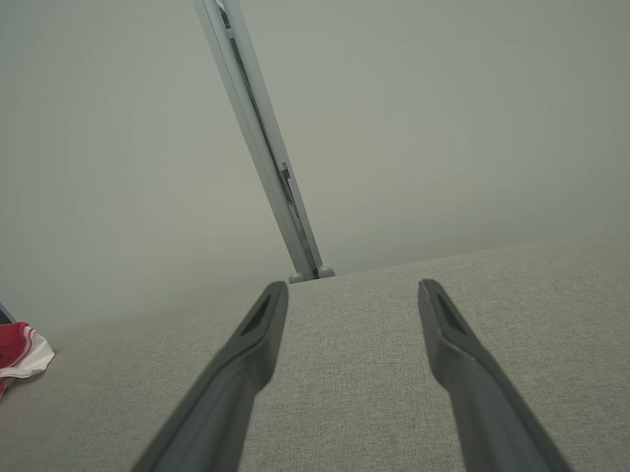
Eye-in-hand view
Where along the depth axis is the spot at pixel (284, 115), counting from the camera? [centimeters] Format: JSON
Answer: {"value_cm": 66.8}
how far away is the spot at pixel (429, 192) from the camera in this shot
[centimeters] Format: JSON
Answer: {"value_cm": 67.0}
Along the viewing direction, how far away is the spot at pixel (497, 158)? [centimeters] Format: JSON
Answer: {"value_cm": 61.4}
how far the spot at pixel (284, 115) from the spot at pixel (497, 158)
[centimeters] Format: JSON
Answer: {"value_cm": 42.7}
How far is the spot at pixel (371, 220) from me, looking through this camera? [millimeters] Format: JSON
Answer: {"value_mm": 725}
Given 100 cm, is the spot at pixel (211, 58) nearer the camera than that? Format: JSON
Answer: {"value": true}
